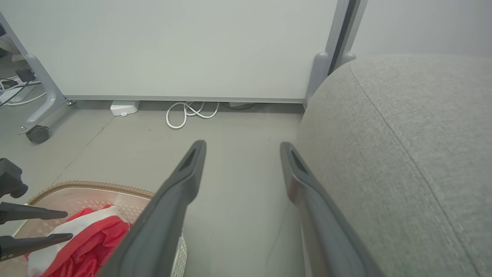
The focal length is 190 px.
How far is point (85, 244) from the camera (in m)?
0.292
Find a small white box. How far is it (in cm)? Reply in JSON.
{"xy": [123, 107], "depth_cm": 73.5}
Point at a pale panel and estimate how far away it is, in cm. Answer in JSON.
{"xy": [192, 46], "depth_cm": 56.3}
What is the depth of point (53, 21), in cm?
52.6
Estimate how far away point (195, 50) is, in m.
0.570
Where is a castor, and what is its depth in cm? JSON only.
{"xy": [37, 135], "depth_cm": 62.2}
